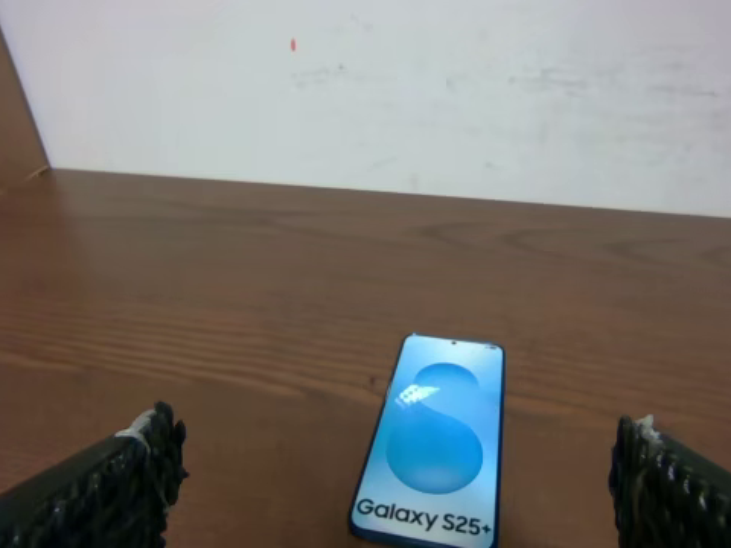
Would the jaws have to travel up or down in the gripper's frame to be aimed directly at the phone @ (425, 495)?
Down.
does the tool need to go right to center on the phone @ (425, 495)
Yes.
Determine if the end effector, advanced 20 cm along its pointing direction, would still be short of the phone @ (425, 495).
No.
